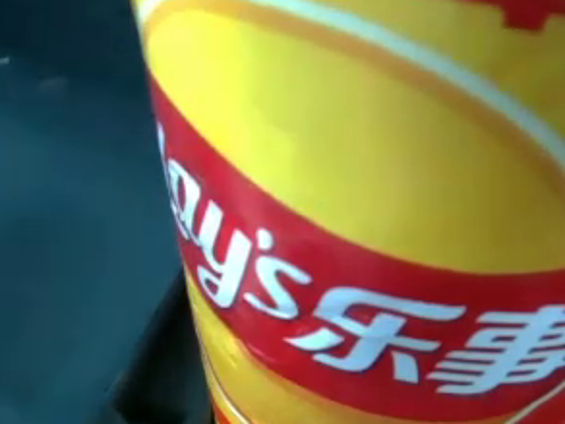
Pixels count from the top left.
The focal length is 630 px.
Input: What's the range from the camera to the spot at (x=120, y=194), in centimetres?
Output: 42.2 cm from the camera.
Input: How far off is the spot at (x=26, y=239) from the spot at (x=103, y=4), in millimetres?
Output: 147 mm
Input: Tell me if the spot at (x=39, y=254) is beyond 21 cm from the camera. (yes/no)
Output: yes
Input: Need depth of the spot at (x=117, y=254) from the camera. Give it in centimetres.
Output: Close to 38.5 cm.
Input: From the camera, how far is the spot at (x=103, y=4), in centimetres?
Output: Looks like 37.1 cm.
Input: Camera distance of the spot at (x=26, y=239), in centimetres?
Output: It's about 39.9 cm away.
